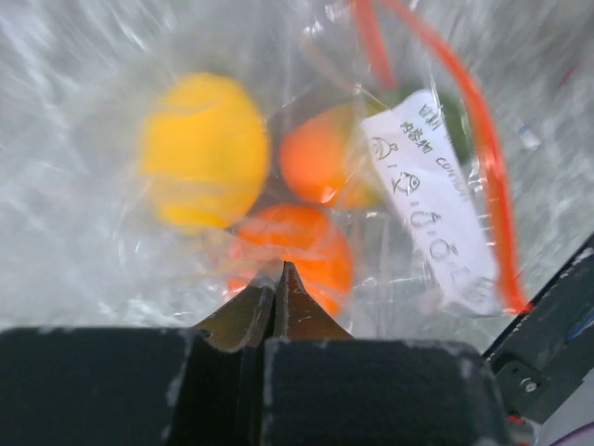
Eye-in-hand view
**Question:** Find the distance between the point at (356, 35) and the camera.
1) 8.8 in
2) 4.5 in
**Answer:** 1

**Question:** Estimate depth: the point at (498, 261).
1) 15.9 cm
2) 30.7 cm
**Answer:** 2

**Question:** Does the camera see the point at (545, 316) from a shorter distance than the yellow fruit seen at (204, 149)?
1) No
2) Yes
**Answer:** 1

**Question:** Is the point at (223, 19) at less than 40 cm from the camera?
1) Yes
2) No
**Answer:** 1

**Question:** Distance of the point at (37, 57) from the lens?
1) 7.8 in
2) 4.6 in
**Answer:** 1

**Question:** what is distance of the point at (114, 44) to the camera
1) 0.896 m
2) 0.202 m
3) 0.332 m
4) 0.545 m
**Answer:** 2

